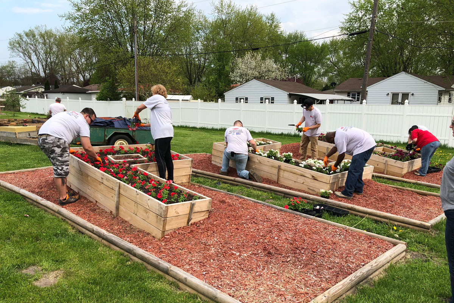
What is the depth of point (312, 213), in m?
4.957
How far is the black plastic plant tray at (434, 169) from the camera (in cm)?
834.4
